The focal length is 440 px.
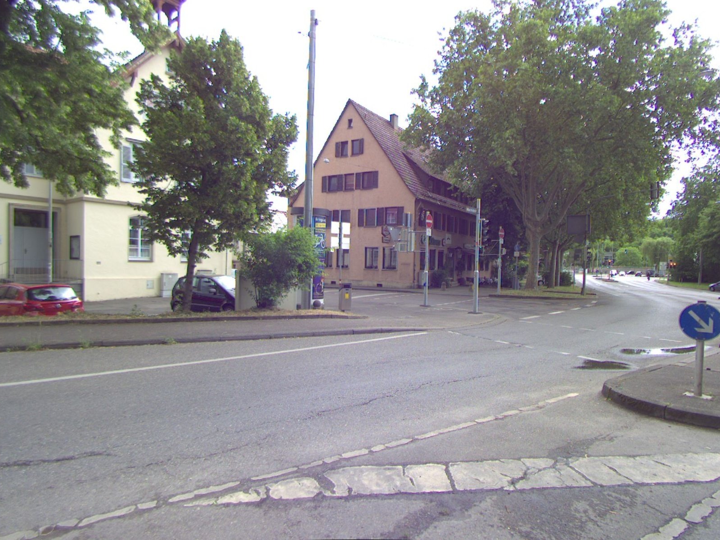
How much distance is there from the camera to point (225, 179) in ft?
32.8

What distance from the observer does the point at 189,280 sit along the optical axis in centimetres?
1200

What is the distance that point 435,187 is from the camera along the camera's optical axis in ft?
124

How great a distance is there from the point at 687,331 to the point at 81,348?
884 cm

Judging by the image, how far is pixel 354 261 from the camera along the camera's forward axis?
3533 centimetres

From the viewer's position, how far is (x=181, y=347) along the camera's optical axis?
7810mm

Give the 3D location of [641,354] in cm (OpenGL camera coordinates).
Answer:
(530, -153, -829)

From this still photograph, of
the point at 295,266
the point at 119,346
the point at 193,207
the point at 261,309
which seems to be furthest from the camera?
the point at 295,266

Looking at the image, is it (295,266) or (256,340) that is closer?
(256,340)

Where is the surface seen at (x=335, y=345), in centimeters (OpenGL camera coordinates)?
(-45, -138, -837)

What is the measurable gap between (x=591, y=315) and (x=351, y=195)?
75.7 feet

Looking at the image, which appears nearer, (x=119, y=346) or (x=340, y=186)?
(x=119, y=346)

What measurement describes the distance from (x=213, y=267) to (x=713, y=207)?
64.8 m

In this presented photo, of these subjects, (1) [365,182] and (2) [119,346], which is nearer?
(2) [119,346]

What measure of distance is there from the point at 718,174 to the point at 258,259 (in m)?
89.1

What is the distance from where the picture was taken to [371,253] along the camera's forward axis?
34778 mm

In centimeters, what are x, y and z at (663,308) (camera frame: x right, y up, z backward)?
(1290, -158, -1876)

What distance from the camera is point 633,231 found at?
2070 inches

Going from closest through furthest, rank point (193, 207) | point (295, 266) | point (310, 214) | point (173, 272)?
point (193, 207)
point (295, 266)
point (310, 214)
point (173, 272)

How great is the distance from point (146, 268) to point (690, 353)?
2256 cm

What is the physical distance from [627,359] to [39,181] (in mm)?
24796

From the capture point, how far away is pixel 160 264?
23.3 m

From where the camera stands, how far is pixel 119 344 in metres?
7.79
